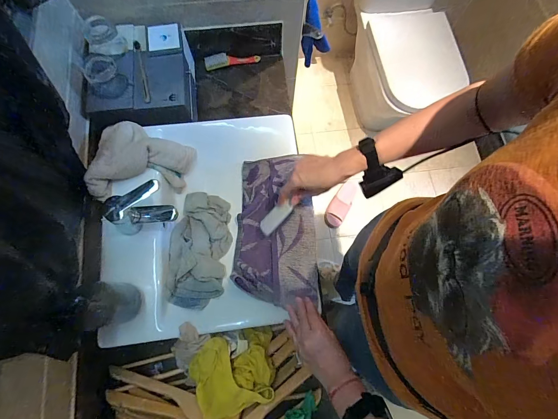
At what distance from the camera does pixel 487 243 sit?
206 mm

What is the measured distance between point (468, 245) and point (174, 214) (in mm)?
472

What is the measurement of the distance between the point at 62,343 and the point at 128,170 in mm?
324

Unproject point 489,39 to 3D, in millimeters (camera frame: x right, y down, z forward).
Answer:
(964, -777, 1292)

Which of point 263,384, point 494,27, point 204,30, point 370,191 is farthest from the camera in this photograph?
point 494,27

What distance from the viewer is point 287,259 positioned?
1.902 feet

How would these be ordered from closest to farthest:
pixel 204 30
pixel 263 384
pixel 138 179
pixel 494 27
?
pixel 263 384 → pixel 138 179 → pixel 204 30 → pixel 494 27

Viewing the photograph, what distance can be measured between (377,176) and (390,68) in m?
1.141

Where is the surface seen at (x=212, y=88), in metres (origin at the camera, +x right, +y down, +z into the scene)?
(-0.190, -0.344, 0.805)

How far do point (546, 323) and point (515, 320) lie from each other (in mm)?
14

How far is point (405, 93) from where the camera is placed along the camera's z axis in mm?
1451

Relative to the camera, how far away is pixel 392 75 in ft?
4.517

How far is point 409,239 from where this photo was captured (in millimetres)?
328

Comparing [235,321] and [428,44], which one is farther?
[428,44]

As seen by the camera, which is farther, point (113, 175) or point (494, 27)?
point (494, 27)

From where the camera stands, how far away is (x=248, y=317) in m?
0.551

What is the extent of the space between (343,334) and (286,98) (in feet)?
2.043

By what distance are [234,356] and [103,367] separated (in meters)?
0.290

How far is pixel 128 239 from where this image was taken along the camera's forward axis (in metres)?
0.562

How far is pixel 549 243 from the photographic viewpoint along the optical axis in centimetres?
18.3

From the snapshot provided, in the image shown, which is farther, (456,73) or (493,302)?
(456,73)

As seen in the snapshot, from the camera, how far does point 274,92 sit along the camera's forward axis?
2.668ft

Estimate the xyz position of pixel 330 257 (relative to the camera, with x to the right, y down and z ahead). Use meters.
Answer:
(0.238, 0.223, 1.316)
